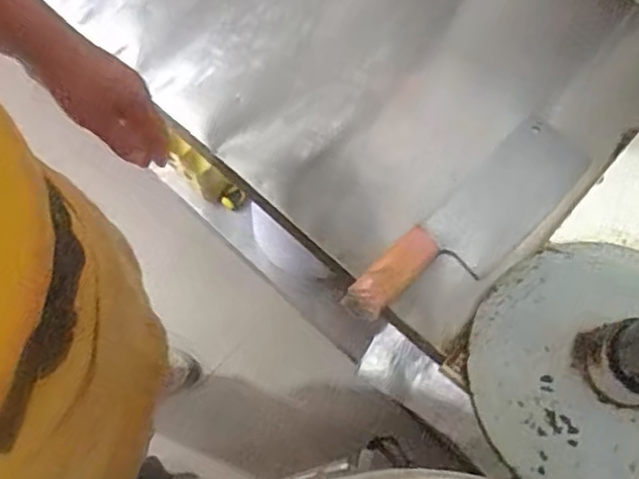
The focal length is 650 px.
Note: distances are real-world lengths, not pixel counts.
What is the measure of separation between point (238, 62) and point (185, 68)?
0.189 feet

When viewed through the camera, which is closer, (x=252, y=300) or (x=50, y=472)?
(x=50, y=472)

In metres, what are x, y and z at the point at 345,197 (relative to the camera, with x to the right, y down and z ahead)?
(0.025, -0.042, 0.644)

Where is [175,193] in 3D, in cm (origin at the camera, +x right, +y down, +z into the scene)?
(-26.9, -8.6, 121.5)

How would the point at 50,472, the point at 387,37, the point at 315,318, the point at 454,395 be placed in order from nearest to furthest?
the point at 50,472, the point at 387,37, the point at 454,395, the point at 315,318

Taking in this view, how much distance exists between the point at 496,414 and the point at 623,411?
96 mm

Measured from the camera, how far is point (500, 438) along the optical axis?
0.53 m

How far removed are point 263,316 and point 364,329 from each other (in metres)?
0.27

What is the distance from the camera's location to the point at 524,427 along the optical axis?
522 mm

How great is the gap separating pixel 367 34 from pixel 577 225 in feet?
1.01

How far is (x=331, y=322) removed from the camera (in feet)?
3.75

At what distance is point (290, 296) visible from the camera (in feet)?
3.88

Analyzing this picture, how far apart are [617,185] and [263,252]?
68.4cm

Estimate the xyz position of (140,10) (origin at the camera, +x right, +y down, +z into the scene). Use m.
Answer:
(-0.193, -0.247, 0.702)

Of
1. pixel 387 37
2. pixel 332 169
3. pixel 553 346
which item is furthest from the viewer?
pixel 387 37

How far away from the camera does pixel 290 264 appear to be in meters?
1.17

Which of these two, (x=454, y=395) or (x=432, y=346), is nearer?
(x=432, y=346)

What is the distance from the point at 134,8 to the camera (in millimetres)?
703

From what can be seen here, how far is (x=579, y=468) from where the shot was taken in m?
0.51

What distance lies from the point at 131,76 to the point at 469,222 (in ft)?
1.09

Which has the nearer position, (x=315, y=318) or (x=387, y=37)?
(x=387, y=37)

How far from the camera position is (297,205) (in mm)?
643

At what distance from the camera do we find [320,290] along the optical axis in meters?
1.15
